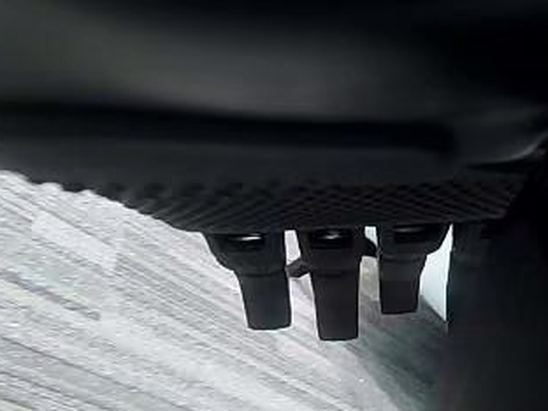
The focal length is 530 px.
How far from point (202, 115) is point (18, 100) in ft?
0.053

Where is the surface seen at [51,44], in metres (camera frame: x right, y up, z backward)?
(-0.018, 0.013, -0.050)

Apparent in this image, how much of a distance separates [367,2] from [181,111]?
0.021 metres

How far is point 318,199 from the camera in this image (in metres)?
0.072

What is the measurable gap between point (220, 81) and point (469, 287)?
0.042 metres

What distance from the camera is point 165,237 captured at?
0.711m

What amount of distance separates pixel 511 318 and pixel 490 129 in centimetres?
2.1

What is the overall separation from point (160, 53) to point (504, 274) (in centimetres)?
4.1

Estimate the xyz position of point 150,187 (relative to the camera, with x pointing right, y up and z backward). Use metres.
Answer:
(-0.015, 0.002, -0.070)

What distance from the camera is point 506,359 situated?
54 mm

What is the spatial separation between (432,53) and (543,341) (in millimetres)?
30

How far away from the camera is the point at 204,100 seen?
5.3cm

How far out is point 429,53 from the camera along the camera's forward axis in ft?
0.150

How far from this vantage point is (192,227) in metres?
0.110

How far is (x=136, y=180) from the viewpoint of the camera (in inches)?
2.60

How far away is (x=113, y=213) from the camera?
2.202 feet

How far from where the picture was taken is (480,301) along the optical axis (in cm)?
5.9

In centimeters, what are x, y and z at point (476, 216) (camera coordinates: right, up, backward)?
(2.8, -0.2, -7.0)
